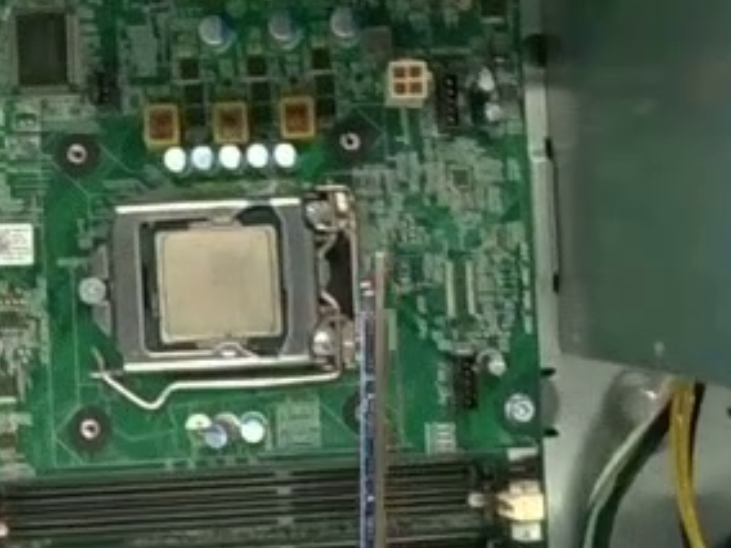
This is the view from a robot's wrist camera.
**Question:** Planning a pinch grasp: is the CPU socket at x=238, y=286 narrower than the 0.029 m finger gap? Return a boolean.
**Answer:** false

